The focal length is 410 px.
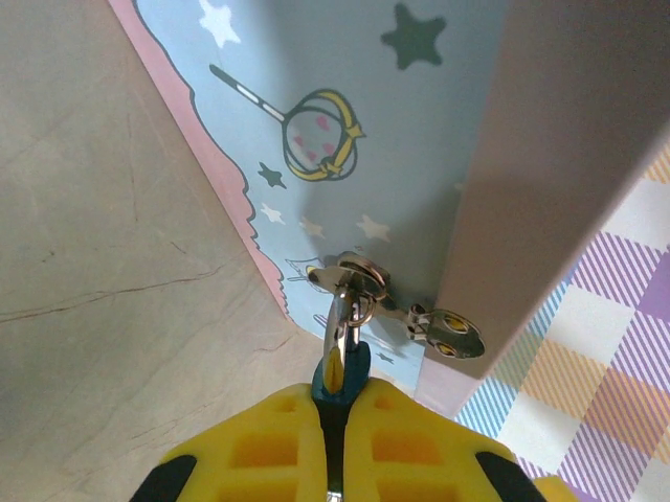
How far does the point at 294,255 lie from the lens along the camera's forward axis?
0.10 meters

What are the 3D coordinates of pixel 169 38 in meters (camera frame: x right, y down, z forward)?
(-0.024, -0.032, 0.061)

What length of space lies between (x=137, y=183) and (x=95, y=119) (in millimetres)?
15

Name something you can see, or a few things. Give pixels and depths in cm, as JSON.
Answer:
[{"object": "tiny padlock", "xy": [356, 276], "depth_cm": 8.4}, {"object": "silvery shackle", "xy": [338, 312], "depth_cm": 8.3}, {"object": "pale blue tin", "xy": [344, 126], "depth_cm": 5.6}]

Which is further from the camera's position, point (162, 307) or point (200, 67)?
point (162, 307)

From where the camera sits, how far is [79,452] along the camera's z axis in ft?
0.31

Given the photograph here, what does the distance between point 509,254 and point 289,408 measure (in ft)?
0.16

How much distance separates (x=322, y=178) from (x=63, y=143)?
4.2 cm

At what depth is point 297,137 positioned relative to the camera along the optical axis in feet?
0.21

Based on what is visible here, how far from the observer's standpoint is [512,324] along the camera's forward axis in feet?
0.23

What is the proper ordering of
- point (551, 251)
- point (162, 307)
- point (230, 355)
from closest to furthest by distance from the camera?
1. point (551, 251)
2. point (162, 307)
3. point (230, 355)

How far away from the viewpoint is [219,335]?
12.9 cm

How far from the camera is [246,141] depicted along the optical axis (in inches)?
2.85

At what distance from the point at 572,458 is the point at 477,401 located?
144mm

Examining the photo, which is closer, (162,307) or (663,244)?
(162,307)

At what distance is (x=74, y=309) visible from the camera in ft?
0.26

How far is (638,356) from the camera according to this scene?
1.840ft

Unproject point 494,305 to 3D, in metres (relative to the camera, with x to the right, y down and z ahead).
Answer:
(0.028, 0.009, 0.069)
